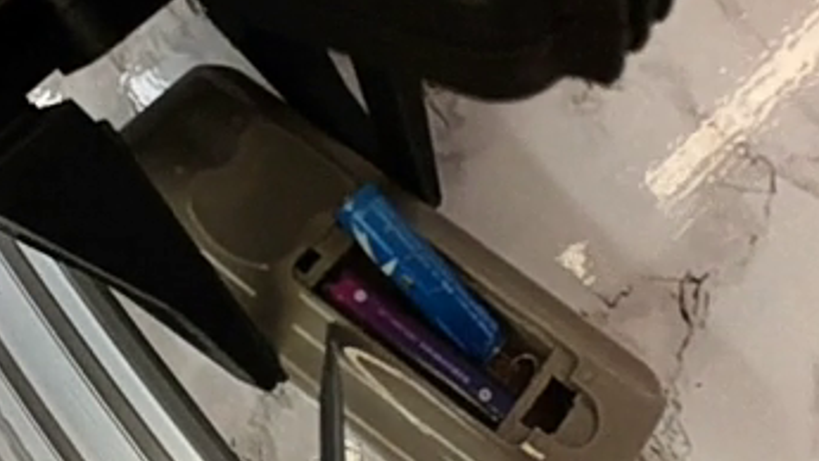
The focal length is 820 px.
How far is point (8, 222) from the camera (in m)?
0.12
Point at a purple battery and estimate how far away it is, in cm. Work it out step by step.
Position in the image: (354, 295)
Edges: (332, 278), (509, 411)
Apparent size = sqrt((509 - 332)^2 + (411 - 278)^2) = 221 px
True size ≈ 4.3 cm
Depth = focal length * true size / apparent size = 820 * 4.3 / 221 = 16.0 cm
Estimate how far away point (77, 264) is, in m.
0.13
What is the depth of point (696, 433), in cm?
19.1
